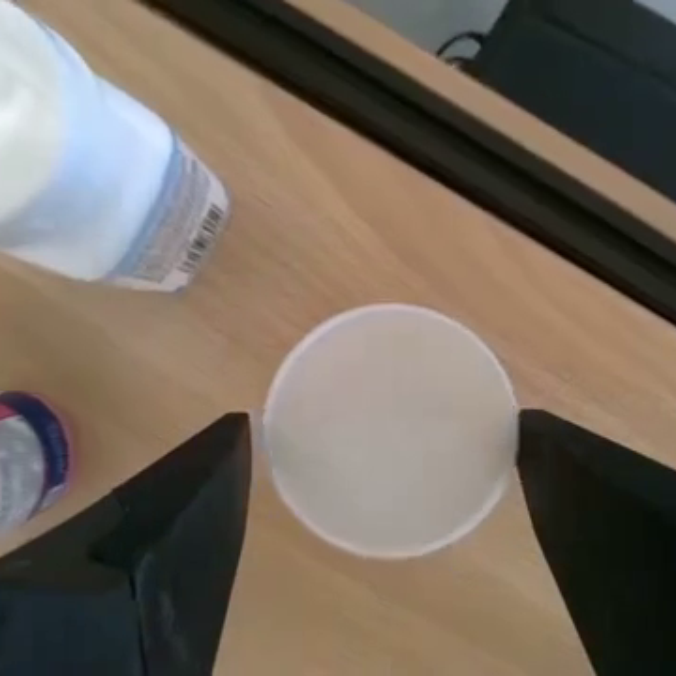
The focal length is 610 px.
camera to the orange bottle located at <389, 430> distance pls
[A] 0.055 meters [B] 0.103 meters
B
